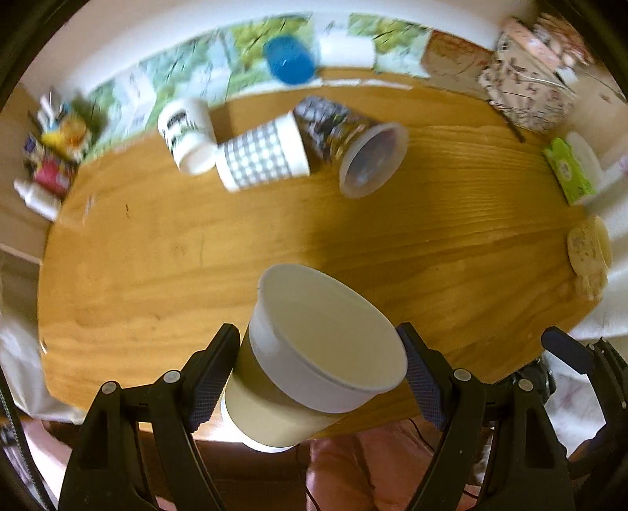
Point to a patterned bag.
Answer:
[526, 94]

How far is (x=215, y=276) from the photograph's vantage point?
237mm

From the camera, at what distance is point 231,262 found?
0.789ft

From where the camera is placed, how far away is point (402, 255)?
24.3 centimetres

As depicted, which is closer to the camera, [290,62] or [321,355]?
[321,355]

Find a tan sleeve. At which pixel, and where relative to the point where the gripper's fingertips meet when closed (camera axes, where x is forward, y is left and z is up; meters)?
(278, 407), offset (-0.049, 0.014, -0.022)

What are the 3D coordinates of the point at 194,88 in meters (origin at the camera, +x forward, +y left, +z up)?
(0.316, 0.222, 0.321)

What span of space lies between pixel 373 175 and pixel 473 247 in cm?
15.0

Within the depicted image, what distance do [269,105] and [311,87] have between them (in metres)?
0.077

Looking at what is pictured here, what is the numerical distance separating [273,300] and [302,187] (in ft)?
0.669

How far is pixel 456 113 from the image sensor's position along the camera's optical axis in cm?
30.6

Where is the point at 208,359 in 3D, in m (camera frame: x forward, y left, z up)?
(0.081, 0.041, -0.037)

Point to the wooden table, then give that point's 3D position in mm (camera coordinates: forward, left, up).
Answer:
(393, 244), at (246, -83, 20)

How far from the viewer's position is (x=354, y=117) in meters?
0.196

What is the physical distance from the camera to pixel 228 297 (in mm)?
232

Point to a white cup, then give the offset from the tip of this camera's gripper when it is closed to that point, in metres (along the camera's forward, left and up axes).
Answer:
[187,134], offset (0.086, 0.144, 0.180)

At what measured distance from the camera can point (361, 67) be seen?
0.312 meters

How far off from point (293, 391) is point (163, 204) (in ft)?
0.940

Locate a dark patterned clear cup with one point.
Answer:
[349,142]

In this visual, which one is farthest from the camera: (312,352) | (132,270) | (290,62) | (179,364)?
(290,62)

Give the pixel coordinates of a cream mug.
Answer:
(589,252)

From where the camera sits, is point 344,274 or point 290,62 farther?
point 290,62

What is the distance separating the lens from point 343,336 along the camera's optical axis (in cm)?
8.4
